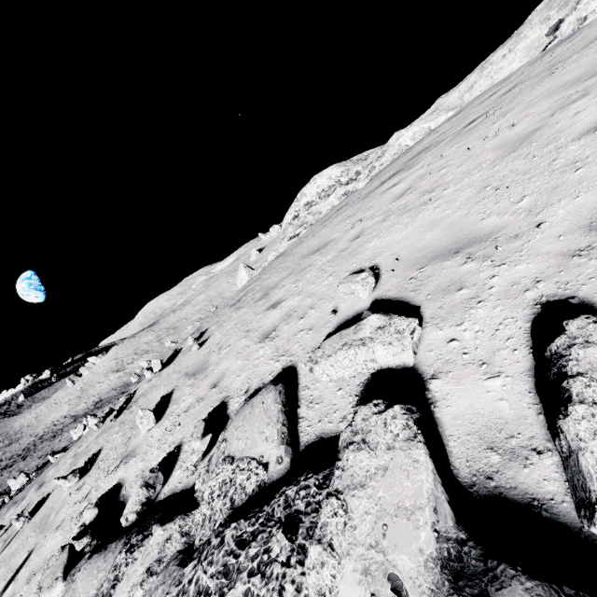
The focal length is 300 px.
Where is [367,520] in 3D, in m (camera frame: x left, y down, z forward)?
(-0.42, 1.34, 1.80)

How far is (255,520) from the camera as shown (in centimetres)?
248

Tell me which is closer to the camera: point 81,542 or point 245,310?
point 81,542

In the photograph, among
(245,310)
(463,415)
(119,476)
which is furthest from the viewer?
(245,310)

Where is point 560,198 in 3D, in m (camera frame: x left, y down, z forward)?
(-2.89, -1.11, 3.29)

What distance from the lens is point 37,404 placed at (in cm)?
7938

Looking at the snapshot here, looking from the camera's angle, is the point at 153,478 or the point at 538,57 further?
the point at 538,57

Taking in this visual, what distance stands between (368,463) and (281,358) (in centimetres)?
284

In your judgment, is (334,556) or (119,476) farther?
(119,476)

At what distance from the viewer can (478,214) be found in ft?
13.5

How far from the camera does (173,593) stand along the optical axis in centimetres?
241

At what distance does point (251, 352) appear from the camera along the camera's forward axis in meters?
5.73

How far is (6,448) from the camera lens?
58719 mm

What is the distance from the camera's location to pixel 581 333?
195 centimetres

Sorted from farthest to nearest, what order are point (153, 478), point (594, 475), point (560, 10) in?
1. point (560, 10)
2. point (153, 478)
3. point (594, 475)

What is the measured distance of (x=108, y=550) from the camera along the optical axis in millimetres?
3590

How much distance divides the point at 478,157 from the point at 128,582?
7642mm

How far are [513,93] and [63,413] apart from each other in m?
76.9

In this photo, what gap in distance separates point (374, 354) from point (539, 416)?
1.36 m

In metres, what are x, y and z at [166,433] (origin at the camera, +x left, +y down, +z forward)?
(2.48, 2.53, 5.60)

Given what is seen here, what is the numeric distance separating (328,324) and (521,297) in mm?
2476

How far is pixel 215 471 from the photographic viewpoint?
330 cm

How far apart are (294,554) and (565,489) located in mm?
1719
